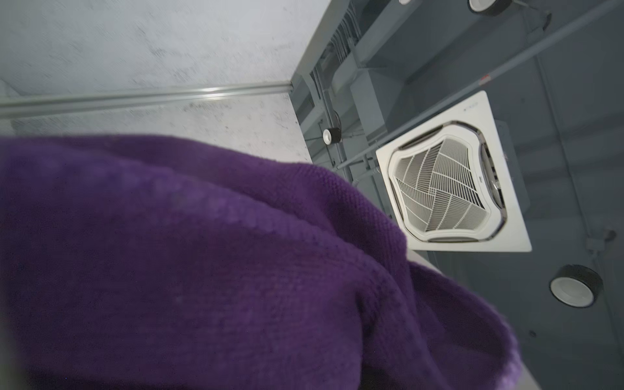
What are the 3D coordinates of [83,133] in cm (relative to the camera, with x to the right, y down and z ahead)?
(-59.7, -16.6, 55.5)

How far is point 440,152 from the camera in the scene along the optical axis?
4.364 feet

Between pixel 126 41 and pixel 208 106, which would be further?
pixel 208 106

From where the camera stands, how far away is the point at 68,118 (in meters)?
0.543

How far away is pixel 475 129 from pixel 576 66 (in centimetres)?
69.8

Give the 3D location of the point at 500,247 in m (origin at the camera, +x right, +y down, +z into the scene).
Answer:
(1.033, 0.234, 1.226)

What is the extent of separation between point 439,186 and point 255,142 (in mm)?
1191

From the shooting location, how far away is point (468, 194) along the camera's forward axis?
1270 mm

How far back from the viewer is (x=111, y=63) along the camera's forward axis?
1.605ft

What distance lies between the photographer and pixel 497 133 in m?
1.108

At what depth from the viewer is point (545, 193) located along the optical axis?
4.764 ft

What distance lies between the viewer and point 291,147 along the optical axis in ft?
2.562

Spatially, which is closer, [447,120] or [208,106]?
[208,106]

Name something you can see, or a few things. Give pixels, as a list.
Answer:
- purple cloth (202, 270)

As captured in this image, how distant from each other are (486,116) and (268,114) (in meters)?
1.113

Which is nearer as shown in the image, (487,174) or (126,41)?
(126,41)

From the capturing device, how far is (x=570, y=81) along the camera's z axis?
1.250 m

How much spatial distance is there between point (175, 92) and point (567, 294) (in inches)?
68.19
